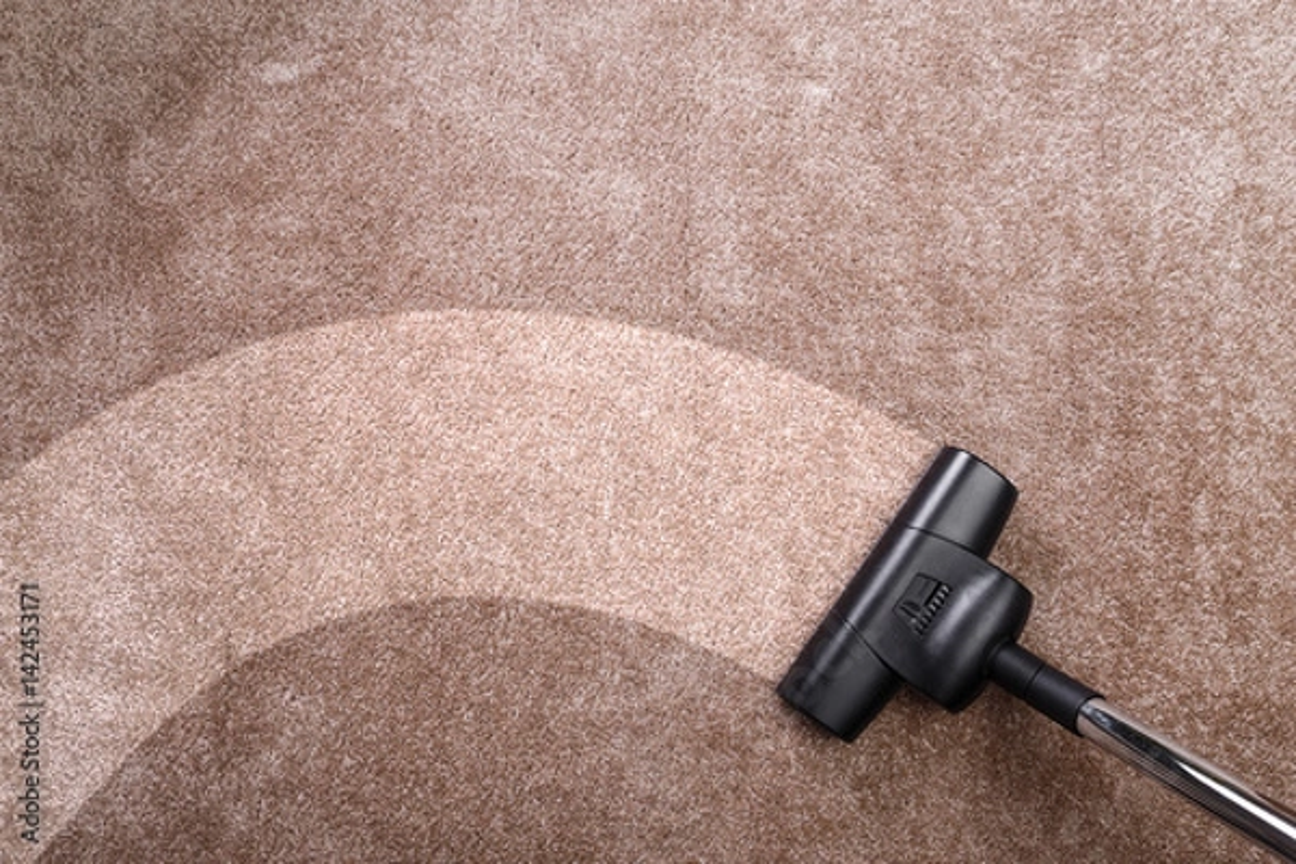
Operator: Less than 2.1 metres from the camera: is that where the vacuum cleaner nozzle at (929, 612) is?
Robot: Yes
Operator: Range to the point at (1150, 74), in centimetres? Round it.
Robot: Around 112 centimetres
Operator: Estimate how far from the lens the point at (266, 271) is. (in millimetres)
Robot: Around 1105 millimetres
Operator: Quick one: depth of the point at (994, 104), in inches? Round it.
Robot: Around 44 inches
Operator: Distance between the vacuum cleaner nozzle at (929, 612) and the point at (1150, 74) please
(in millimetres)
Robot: Around 581 millimetres
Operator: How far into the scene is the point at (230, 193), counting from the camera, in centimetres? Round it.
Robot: Around 112 centimetres
